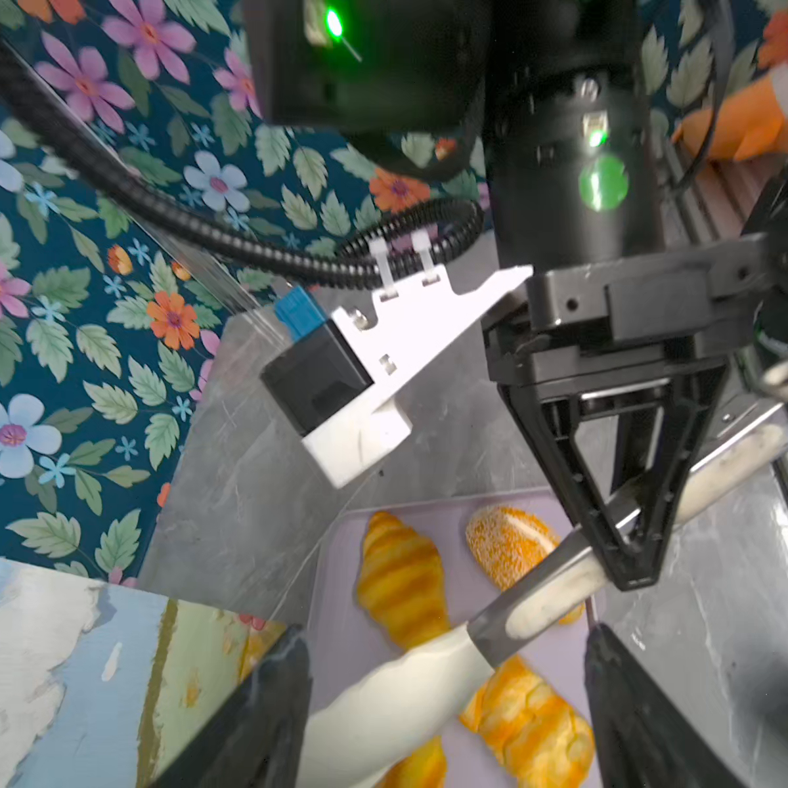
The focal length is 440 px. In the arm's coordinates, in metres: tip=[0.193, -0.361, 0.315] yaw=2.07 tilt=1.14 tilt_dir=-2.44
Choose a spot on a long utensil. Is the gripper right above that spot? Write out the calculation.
Long utensil: pixel (547, 594)
Spot straight below the gripper: (610, 713)
Error right in the picture ≈ 0.010 m (as if seen from straight overhead; perspective puts the point's pixel left of the landing spot)
Error up in the picture ≈ 0.024 m
Picture right, in the arm's axes = (cos(yaw), sin(yaw)) = (cos(2.07), sin(2.07)) = (-0.479, 0.878)
Picture up, in the arm's axes = (-sin(yaw), cos(yaw)) = (-0.878, -0.479)
Move = error right · picture right + error up · picture up = 0.010 · (-0.479, 0.878) + 0.024 · (-0.878, -0.479) = (-0.026, -0.003) m
Goal = tip + move = (0.193, -0.361) + (-0.026, -0.003) = (0.167, -0.364) m
Distance to move = √((-0.026)² + (-0.003)²) = 0.026 m
Lined up (within 0.02 m)? 0.026 ≥ 0.02, so no
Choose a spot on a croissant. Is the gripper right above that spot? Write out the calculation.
Croissant: pixel (400, 580)
Spot straight below the gripper: (610, 713)
Error right in the picture ≈ -0.147 m
Error up in the picture ≈ 0.090 m
Picture right, in the arm's axes = (cos(yaw), sin(yaw)) = (cos(2.07), sin(2.07)) = (-0.479, 0.878)
Picture up, in the arm's axes = (-sin(yaw), cos(yaw)) = (-0.878, -0.479)
Move = error right · picture right + error up · picture up = -0.147 · (-0.479, 0.878) + 0.090 · (-0.878, -0.479) = (-0.009, -0.172) m
Goal = tip + move = (0.193, -0.361) + (-0.009, -0.172) = (0.184, -0.533) m
Distance to move = √((-0.009)² + (-0.172)²) = 0.172 m
Lined up (within 0.02 m)? 0.172 ≥ 0.02, so no
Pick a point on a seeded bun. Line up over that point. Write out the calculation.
Seeded bun: pixel (510, 547)
Spot straight below the gripper: (610, 713)
Error right in the picture ≈ -0.047 m
Error up in the picture ≈ 0.101 m
Picture right, in the arm's axes = (cos(yaw), sin(yaw)) = (cos(2.07), sin(2.07)) = (-0.479, 0.878)
Picture up, in the arm's axes = (-sin(yaw), cos(yaw)) = (-0.878, -0.479)
Move = error right · picture right + error up · picture up = -0.047 · (-0.479, 0.878) + 0.101 · (-0.878, -0.479) = (-0.066, -0.090) m
Goal = tip + move = (0.193, -0.361) + (-0.066, -0.090) = (0.127, -0.451) m
Distance to move = √((-0.066)² + (-0.090)²) = 0.112 m
Lined up before moving (within 0.02 m)? 0.112 ≥ 0.02, so no
